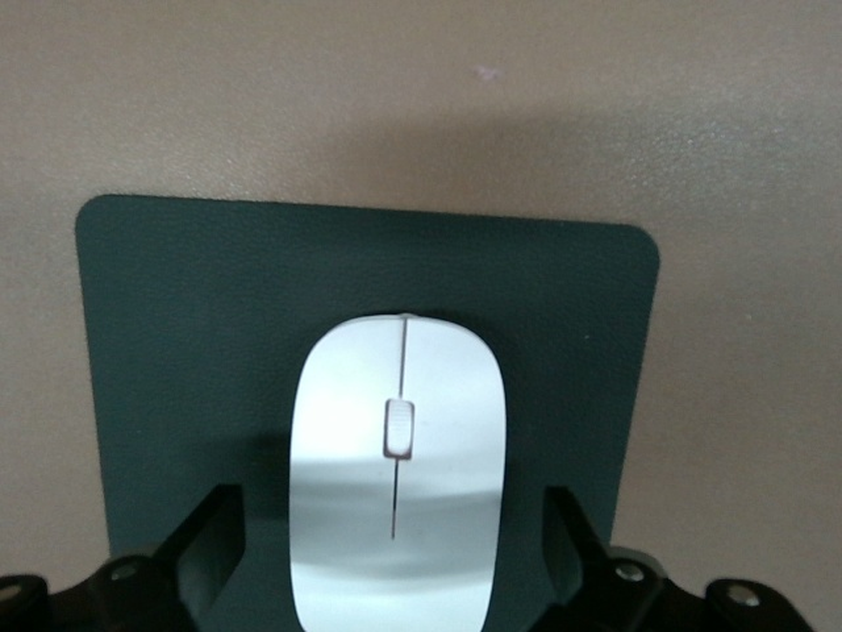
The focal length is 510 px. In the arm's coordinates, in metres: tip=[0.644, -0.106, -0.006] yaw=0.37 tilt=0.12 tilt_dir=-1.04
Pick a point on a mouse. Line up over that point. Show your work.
Mouse: at (399, 437)
Where the gripper would land: (393, 514)
Offset right in the image ≈ 0.004 m
Offset up in the image ≈ 0.038 m
Image right, in the arm's axes = (cos(yaw), sin(yaw)) = (cos(0.37), sin(0.37)) = (0.932, 0.362)
Image up, in the arm's axes = (-sin(yaw), cos(yaw)) = (-0.362, 0.932)
Move = offset right × image right + offset up × image up = 0.004 × (0.932, 0.362) + 0.038 × (-0.362, 0.932) = (-0.010, 0.037) m
Target = tip + move = (0.644, -0.106) + (-0.010, 0.037) = (0.634, -0.069) m
Length of the move = √((-0.010)² + 0.037²) = 0.038 m
Lined up before moving (within 0.02 m)? 0.038 ≥ 0.02, so no
